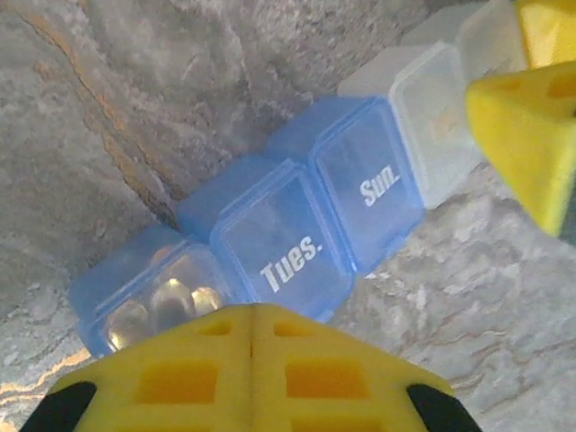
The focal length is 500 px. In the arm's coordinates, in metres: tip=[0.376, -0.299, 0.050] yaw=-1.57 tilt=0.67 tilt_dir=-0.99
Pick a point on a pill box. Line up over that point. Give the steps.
Pill box: pixel (325, 188)
Spot straight below the gripper: (221, 313)
Error right in the picture ≈ 0.027 m
Error up in the picture ≈ 0.024 m
Picture right, in the arm's axes = (cos(yaw), sin(yaw)) = (cos(-1.57), sin(-1.57)) = (0.001, -1.000)
Picture up, in the arm's axes = (-sin(yaw), cos(yaw)) = (1.000, 0.001)
Move = error right · picture right + error up · picture up = 0.027 · (0.001, -1.000) + 0.024 · (1.000, 0.001) = (0.024, -0.027) m
New position = tip + move = (0.376, -0.299) + (0.024, -0.027) = (0.400, -0.326) m
Length of the move = √(0.024² + (-0.027)²) = 0.036 m
Lined up before moving (within 0.02 m)? 0.036 ≥ 0.02, so no
